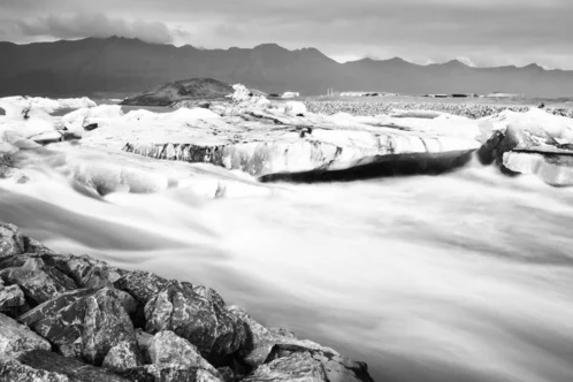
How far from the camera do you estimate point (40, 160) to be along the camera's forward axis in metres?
11.6

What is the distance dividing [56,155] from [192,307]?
7.99 m

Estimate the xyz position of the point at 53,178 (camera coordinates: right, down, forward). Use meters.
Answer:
(-4.48, -0.23, 10.95)

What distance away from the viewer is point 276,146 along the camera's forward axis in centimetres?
1176

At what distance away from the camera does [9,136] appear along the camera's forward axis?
12511mm

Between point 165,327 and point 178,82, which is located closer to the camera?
point 165,327

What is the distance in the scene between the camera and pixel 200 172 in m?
11.4

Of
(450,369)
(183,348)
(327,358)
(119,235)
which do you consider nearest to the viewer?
(183,348)

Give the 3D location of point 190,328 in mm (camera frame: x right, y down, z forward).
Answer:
(-833, 1191, 4925)

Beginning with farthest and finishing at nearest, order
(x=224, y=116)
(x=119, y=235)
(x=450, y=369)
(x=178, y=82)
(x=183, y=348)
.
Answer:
(x=178, y=82) > (x=224, y=116) > (x=119, y=235) > (x=450, y=369) > (x=183, y=348)

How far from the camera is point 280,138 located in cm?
1210

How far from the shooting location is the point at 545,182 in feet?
42.8

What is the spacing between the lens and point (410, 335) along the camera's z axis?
277 inches

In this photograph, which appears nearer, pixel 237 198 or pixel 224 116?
pixel 237 198

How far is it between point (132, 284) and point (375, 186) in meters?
7.82

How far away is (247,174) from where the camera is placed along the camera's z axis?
12.0 m

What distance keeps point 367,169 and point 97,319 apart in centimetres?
900

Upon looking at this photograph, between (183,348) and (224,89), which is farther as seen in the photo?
(224,89)

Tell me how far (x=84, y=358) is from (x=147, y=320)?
863 millimetres

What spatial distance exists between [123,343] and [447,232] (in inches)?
301

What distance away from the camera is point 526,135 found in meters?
14.4

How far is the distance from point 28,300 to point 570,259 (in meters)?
8.50

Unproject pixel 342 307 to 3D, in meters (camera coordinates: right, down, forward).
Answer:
(0.75, 1.58, 7.71)
